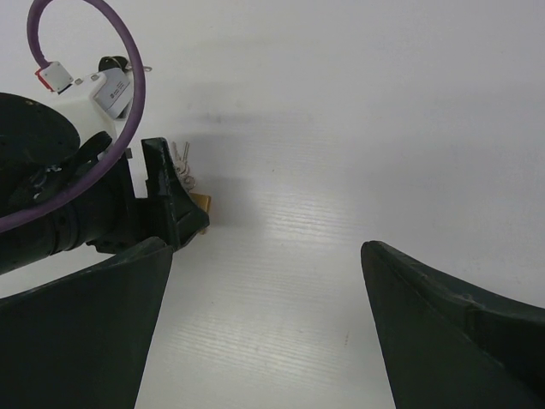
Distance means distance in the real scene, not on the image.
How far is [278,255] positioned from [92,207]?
0.191 m

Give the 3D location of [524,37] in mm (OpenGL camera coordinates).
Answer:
(261, 173, -346)

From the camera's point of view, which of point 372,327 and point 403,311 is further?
point 372,327

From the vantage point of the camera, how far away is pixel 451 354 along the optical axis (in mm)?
77

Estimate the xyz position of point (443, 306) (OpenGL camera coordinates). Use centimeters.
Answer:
(4.1, -2.4, -8.0)

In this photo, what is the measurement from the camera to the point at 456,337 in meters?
0.075

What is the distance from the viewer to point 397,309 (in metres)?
0.109

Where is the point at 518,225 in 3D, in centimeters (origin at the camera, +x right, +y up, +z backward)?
(23.6, -2.0, -32.1)

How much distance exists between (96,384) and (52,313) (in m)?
0.030

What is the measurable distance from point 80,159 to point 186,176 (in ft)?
0.620

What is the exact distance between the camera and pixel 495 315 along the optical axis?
0.207ft

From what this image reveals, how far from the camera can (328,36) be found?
1.292ft

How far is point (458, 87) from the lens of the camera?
0.352m

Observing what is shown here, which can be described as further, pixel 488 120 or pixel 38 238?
pixel 488 120

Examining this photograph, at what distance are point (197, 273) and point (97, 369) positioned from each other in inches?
11.92

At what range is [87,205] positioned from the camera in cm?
24.8

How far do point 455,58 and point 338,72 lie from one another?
0.124 meters

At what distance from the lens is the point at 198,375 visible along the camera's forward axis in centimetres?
36.7

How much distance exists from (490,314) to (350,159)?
0.312m

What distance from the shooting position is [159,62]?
0.441 meters

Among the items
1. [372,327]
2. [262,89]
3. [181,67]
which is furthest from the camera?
[181,67]

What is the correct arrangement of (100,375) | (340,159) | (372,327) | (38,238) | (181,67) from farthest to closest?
(181,67) → (340,159) → (372,327) → (38,238) → (100,375)

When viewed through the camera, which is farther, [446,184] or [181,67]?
[181,67]
